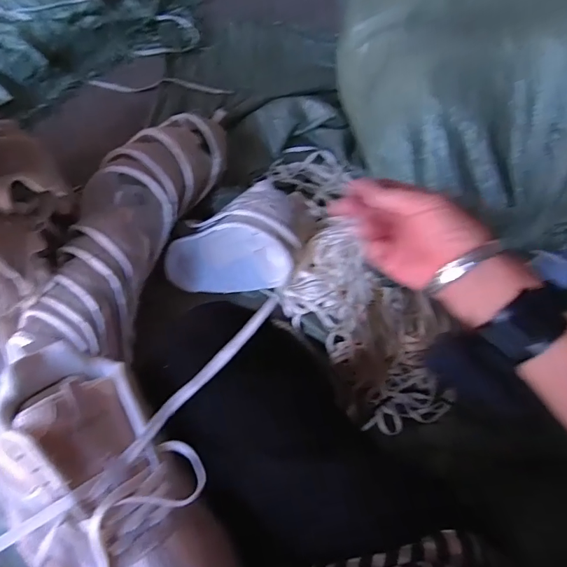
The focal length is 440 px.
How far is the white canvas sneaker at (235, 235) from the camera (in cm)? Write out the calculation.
Edge pixels: (175, 286), (301, 198)
Actual size across the line of sight ≈ 26.2 cm
Size in pixels = √((301 − 175)² + (286 − 198)²) = 154 px
Distance = focal length × actual size / size in pixels = 440 × 26.2 / 154 = 74.9 cm
